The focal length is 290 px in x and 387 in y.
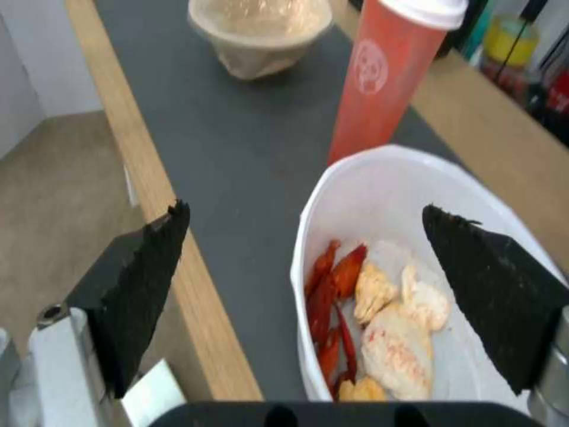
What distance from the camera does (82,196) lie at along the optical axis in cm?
114.5

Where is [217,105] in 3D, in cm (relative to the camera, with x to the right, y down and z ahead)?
(-9.4, -11.1, 39.9)

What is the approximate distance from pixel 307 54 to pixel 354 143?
0.22m

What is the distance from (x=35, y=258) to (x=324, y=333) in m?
1.19

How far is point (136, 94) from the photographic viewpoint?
383 millimetres

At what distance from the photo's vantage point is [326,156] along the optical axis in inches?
15.44

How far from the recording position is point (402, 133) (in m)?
0.44

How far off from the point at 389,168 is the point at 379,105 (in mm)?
48

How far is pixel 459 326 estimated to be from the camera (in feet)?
0.92

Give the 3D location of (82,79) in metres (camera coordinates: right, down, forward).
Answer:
(-0.900, -0.440, 1.267)

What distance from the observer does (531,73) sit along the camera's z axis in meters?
0.86

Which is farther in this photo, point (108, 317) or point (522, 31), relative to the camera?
point (522, 31)

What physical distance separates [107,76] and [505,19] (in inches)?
40.01

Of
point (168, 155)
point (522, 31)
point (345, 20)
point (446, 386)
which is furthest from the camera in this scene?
point (522, 31)

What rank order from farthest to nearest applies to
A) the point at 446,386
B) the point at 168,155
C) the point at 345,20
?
1. the point at 345,20
2. the point at 168,155
3. the point at 446,386

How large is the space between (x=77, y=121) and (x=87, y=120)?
41 mm

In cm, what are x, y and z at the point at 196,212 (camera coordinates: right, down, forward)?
(-10.0, 0.0, 32.5)

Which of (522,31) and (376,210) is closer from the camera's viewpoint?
(376,210)

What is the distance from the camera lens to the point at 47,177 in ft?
3.81

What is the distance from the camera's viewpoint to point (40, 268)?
1.00 metres

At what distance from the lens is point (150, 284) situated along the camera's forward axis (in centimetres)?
9.4

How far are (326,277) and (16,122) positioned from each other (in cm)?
152.7

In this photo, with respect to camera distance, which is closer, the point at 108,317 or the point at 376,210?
the point at 108,317
